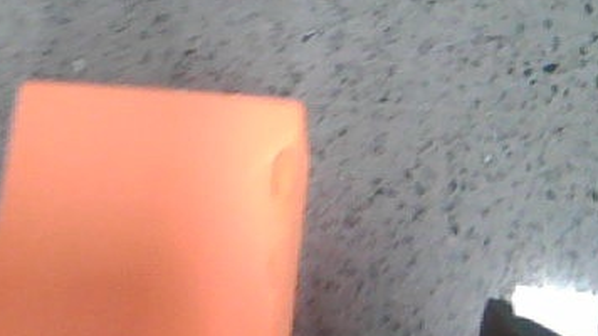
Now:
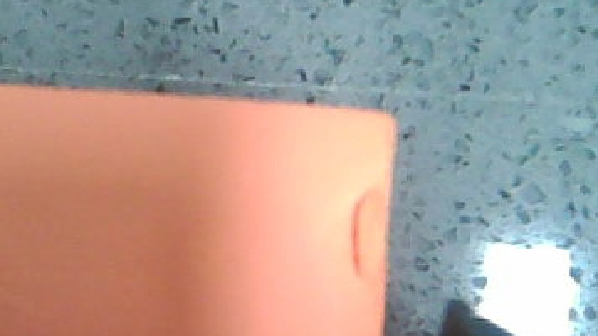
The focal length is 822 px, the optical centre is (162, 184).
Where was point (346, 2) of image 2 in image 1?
[304, 40]
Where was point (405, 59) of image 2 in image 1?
[343, 80]
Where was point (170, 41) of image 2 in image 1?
[181, 66]
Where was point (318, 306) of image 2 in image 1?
[251, 215]
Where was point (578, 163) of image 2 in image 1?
[460, 153]
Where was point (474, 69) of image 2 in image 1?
[390, 88]
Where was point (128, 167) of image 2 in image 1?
[143, 134]
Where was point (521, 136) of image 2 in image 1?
[421, 134]
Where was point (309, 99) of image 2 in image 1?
hidden
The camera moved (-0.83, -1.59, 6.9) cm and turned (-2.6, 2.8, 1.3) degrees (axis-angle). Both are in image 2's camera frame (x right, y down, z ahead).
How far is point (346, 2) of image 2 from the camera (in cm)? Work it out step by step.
Same point in image 1: (304, 40)
Lens distortion: small
With the camera's turn undone = (304, 40) rotated by (2.6, -2.8, -1.3) degrees = (260, 0)
Disparity in x = 260 - 346 = -86 px
Pixels from centre = 260 - 162 = 98 px
Depth = (focal length * move right - pixels from centre * move ahead) / disparity = (822 * (-0.83) - 98 * 6.9) / (-86) = (-682.26 - 676.2) / (-86) = -1358.46 / (-86) = 15.8 cm
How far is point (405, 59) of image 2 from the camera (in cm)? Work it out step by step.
Same point in image 1: (343, 80)
Lens distortion: small
With the camera's turn undone = (343, 80) rotated by (2.6, -2.8, -1.3) degrees = (300, 39)
Disparity in x = 300 - 405 = -105 px
Pixels from centre = 300 - 162 = 138 px
Depth = (focal length * move right - pixels from centre * move ahead) / disparity = (822 * (-0.83) - 138 * 6.9) / (-105) = (-682.26 - 952.2) / (-105) = -1634.46 / (-105) = 15.6 cm
